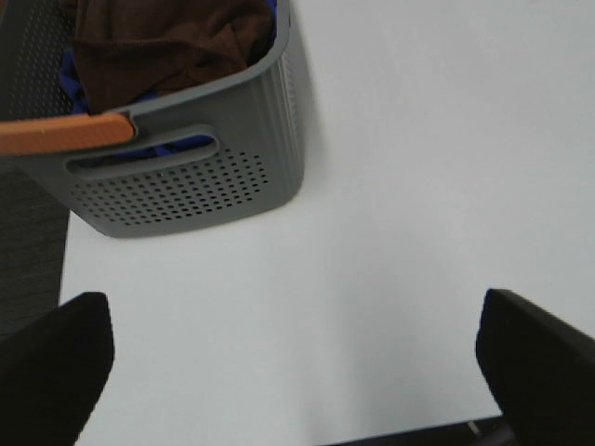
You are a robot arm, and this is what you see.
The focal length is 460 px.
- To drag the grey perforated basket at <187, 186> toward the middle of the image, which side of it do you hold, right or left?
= right
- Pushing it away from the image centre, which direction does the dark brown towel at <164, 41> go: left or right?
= left
